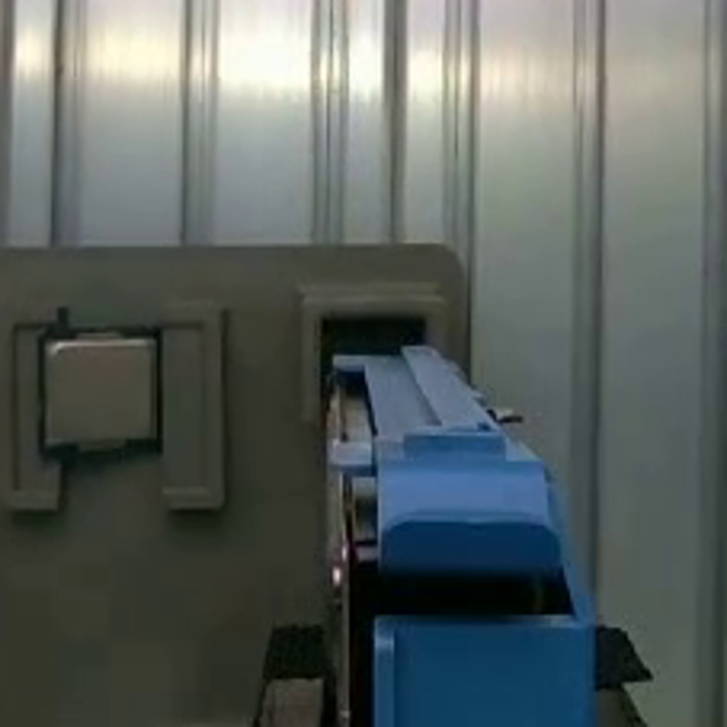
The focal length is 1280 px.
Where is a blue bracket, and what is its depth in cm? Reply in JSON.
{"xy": [481, 690], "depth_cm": 11.9}
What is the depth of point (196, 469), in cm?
37.0
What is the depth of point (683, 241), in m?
0.39
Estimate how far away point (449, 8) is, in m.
0.39
